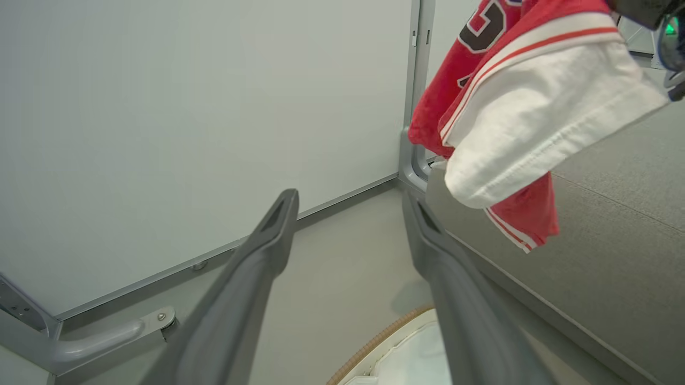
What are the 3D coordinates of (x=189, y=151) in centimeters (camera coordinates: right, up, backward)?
(-27.8, 6.1, -47.1)

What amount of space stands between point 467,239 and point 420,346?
22.6 cm

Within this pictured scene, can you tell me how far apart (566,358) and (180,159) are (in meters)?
0.76

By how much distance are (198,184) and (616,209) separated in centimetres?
67.1

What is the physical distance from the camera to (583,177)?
36.9 centimetres

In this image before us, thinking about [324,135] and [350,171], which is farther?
[350,171]

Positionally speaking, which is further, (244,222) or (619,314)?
(244,222)

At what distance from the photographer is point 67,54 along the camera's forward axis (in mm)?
324

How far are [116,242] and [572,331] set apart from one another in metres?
0.80

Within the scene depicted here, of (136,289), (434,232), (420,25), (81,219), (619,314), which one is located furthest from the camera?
(420,25)

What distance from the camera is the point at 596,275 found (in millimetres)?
348

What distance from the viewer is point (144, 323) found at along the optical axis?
17.70 inches

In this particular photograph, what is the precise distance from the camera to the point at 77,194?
40.0 centimetres

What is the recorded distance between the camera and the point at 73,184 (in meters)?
0.39

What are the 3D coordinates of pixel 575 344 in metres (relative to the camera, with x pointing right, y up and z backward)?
(0.407, -0.280, -0.432)

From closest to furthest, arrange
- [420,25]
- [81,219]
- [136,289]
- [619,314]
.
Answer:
[619,314], [81,219], [136,289], [420,25]

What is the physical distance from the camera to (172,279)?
587 mm

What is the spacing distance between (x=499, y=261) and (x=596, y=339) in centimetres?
16.8

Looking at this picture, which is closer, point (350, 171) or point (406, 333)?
point (406, 333)

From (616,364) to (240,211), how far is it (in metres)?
0.71

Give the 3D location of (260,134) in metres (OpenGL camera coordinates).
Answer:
(-0.167, 0.102, -0.535)

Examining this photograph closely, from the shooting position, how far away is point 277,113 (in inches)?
21.01

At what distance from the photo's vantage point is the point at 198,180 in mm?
503
